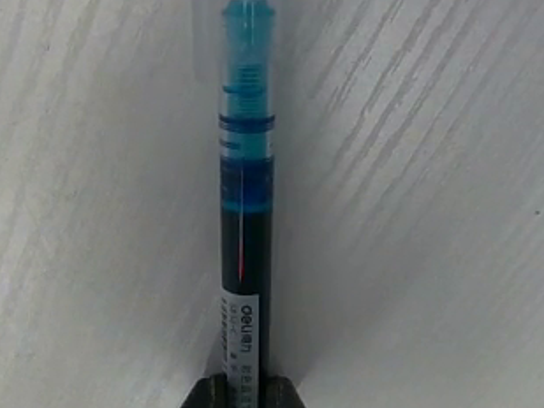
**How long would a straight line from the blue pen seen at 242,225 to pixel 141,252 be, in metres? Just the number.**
0.024

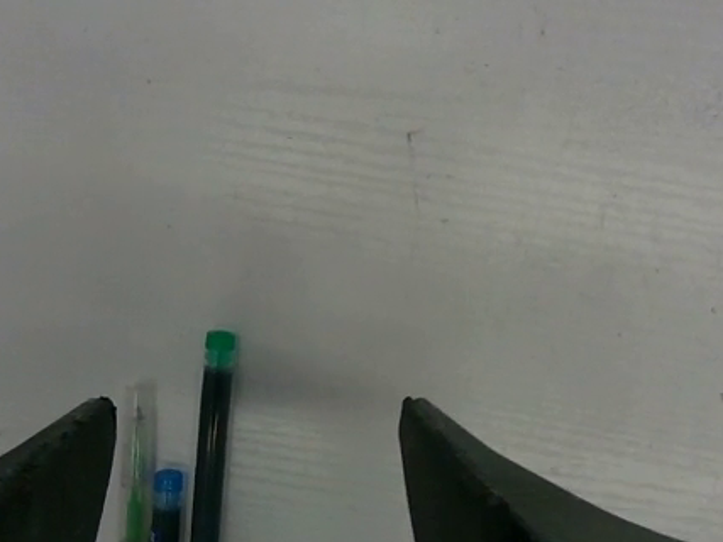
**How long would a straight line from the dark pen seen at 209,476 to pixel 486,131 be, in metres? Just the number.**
0.140

